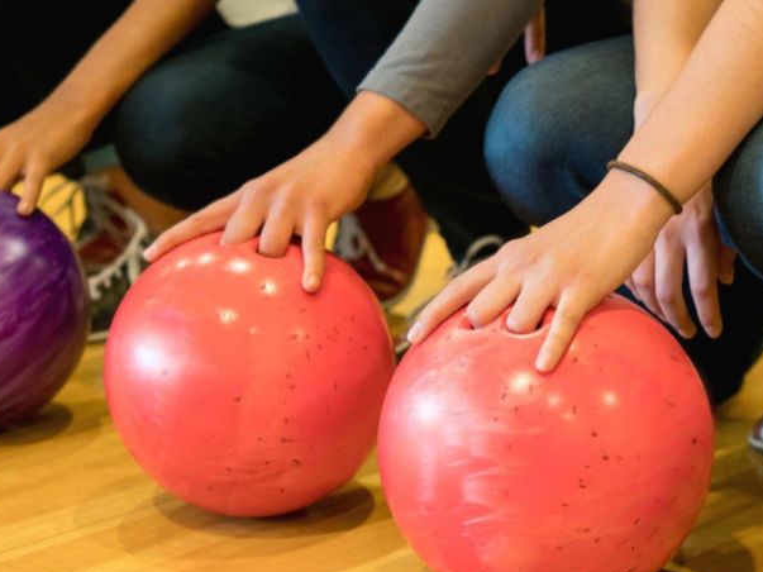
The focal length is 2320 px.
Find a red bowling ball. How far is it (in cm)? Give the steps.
Position in the image: (547, 460)
Endpoints: (382, 478), (713, 439)
Apparent size = sqrt((713 - 382)^2 + (478 - 439)^2) = 333 px
True size: about 20.8 cm
Distance = focal length * true size / apparent size = 2320 * 20.8 / 333 = 144.9 cm
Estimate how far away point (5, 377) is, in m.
1.826
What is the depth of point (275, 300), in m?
1.587
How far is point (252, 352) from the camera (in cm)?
157.5
